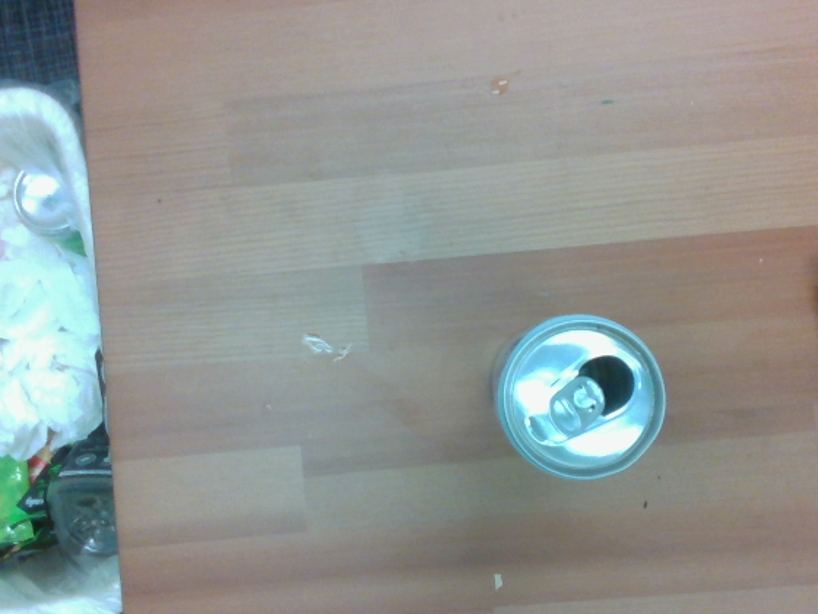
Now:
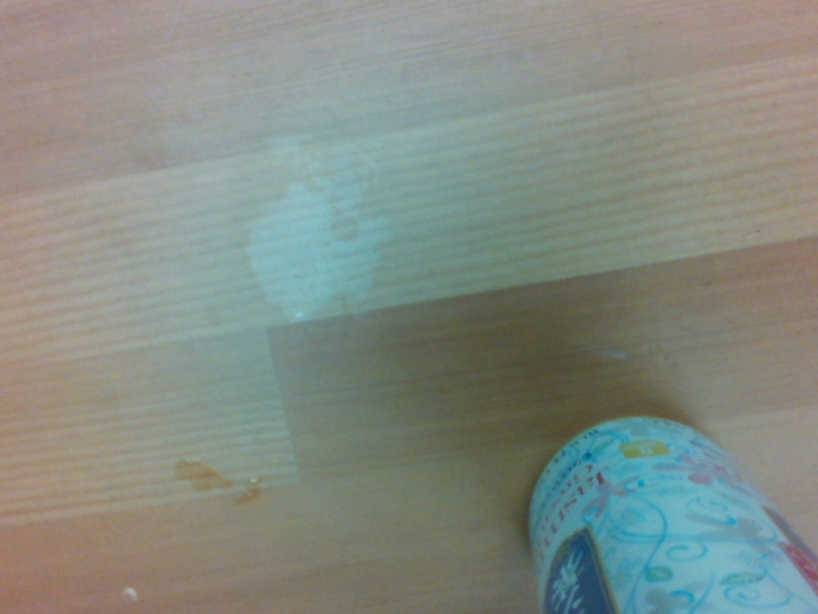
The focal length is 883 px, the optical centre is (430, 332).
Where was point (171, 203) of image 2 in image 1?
[321, 197]
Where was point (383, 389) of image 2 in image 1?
[420, 303]
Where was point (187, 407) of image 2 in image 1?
[315, 304]
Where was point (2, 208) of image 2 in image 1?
[234, 192]
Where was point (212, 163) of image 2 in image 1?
[345, 179]
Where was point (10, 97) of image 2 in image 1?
[248, 138]
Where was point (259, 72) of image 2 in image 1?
[374, 137]
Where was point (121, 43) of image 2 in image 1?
[308, 117]
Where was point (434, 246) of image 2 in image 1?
[453, 229]
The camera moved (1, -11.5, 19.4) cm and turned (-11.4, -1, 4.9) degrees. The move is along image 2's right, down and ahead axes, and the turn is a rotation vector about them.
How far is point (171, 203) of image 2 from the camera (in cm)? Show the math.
In image 1: (321, 197)
Lens distortion: small
Corrected for the turn = (321, 197) rotated by (11.4, 1, -4.9) degrees = (312, 20)
Parallax in y = 20 − 203 = -183 px
Pixels from centre = 20 − 332 = -312 px
Depth = (focal length × move down − pixels from centre × move ahead) / parallax = (883 × (-11.5) − (-312) × 19.4) / (-183) = (-10154.5 − (-6052.8)) / (-183) = -4101.7 / (-183) = 22.4 cm
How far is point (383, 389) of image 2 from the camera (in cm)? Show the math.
In image 1: (420, 303)
Lens distortion: small
Corrected for the turn = (420, 303) rotated by (11.4, 1, -4.9) degrees = (425, 124)
Parallax in y = 124 − 389 = -265 px
Pixels from centre = 124 − 332 = -208 px
Depth = (focal length × move down − pixels from centre × move ahead) / parallax = (883 × (-11.5) − (-208) × 19.4) / (-265) = (-10154.5 − (-4035.2)) / (-265) = -6119.3 / (-265) = 23.1 cm
